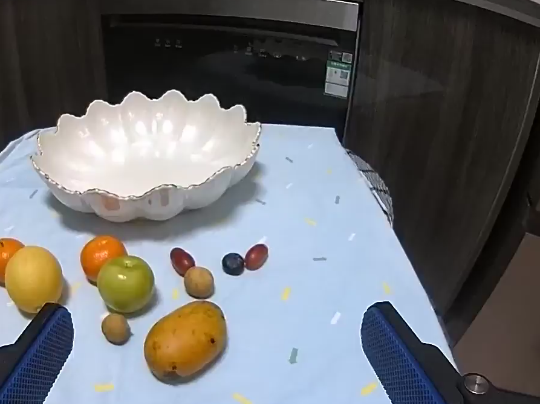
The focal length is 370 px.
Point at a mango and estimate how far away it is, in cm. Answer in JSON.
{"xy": [185, 340], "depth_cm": 24.2}
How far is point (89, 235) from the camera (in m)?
0.387
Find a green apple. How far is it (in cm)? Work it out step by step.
Position in the image: (126, 284)
Edge pixels: (116, 258), (137, 311)
Apparent size = sqrt((137 - 116)^2 + (311 - 258)^2) = 57 px
Real size ≈ 4.7 cm
Depth = focal length * real size / apparent size = 370 * 4.7 / 57 = 30.5 cm
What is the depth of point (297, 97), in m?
0.667
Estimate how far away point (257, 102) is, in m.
0.715
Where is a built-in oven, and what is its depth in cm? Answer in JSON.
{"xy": [229, 61], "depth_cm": 69.7}
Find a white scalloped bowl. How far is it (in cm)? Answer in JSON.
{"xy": [150, 160], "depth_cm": 51.9}
